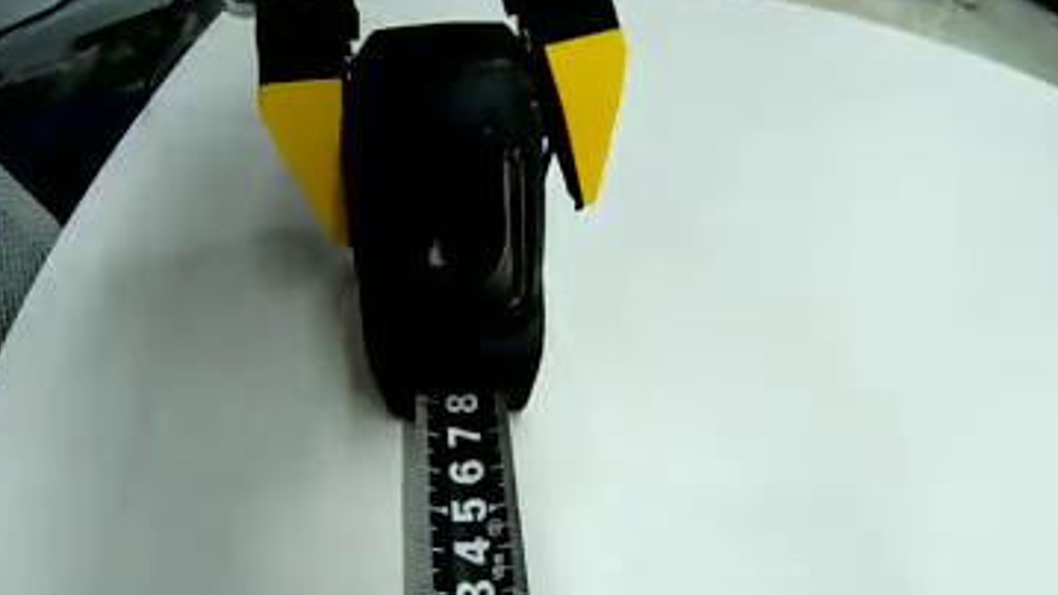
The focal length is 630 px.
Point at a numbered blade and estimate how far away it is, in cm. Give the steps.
Pixel: (470, 561)
Endpoints: (413, 572), (522, 563)
Span in pixels = sqrt((522 - 413)^2 + (572 - 563)^2) = 109 px
Physical span: about 2.4 cm
Depth = focal length * physical span / span in pixels = 630 * 2.4 / 109 = 13.9 cm
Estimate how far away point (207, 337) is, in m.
0.188
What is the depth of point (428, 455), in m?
0.152
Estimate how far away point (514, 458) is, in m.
0.160
